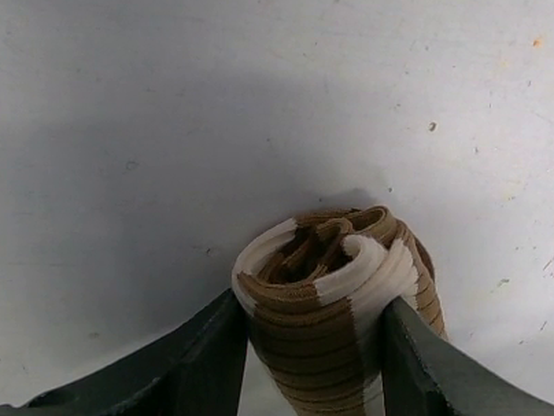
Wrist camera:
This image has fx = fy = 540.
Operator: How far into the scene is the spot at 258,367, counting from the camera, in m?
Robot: 0.180 m
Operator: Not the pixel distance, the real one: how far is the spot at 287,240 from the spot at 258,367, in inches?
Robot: 2.2 in
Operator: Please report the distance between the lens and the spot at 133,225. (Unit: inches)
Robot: 5.2 in
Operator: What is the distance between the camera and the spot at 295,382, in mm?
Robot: 138 mm
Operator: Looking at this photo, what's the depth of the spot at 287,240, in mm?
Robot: 148 mm
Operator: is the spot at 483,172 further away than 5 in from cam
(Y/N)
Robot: Y
